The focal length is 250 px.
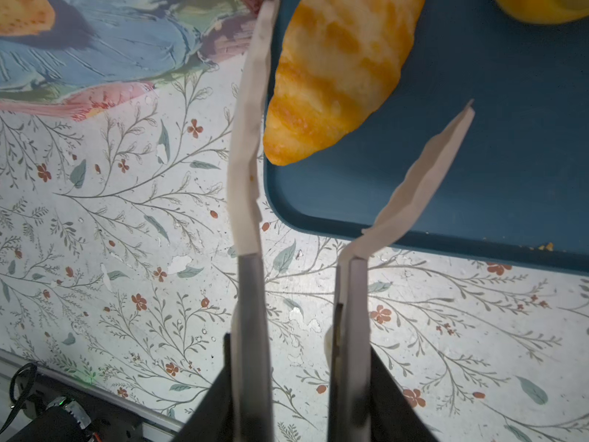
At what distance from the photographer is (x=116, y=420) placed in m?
0.313

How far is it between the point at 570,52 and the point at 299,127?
0.152 metres

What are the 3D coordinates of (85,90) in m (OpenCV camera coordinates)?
(-0.147, -0.086, 0.179)

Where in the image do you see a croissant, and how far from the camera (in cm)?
(337, 76), 12.9 cm

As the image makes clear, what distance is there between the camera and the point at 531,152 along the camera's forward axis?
0.140 metres

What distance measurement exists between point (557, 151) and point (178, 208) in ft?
0.916

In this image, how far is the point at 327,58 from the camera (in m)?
0.127

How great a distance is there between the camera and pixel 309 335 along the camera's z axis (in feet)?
0.721

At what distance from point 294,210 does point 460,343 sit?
157 mm

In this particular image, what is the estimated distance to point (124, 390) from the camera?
0.313 m

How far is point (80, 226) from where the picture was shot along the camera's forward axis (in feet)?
0.902

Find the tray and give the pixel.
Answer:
(528, 172)

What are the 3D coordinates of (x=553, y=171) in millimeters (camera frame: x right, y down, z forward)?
(155, -28, 139)

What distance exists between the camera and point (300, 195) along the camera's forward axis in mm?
191

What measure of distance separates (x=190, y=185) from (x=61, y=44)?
11.4 cm

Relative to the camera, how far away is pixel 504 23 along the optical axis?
0.429 feet

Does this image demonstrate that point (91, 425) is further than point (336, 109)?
Yes

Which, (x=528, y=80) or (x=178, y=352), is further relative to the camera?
(x=178, y=352)

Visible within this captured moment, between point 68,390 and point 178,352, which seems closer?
point 178,352
